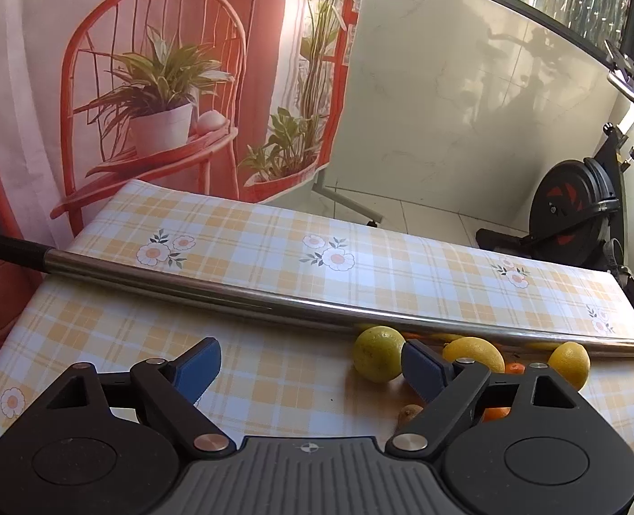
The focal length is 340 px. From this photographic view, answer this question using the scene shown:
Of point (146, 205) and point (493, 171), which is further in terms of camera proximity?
point (493, 171)

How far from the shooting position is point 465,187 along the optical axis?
1399 millimetres

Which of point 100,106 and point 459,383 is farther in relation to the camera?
point 100,106

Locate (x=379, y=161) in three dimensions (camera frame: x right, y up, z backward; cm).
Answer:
(26.0, 39.6, -134.4)

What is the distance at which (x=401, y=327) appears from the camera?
0.302 meters

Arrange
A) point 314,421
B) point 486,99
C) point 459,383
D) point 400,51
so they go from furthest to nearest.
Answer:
point 486,99 → point 400,51 → point 314,421 → point 459,383

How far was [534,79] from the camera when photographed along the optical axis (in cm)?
105.2

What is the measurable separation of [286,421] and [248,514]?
8.66 inches

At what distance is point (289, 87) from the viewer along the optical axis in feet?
2.661

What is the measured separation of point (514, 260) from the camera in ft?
1.528

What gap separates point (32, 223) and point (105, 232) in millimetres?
187

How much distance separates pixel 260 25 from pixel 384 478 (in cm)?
78.7

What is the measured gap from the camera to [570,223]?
0.995 metres

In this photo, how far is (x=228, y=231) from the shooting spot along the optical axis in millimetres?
403

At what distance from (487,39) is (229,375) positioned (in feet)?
4.582

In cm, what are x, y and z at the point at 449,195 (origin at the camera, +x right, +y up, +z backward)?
(60.1, 28.2, -143.0)

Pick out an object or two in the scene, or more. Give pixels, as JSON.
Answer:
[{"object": "clustered tangerines", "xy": [516, 368]}, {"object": "small brown fruit", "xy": [409, 413]}]

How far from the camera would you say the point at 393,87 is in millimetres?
1144
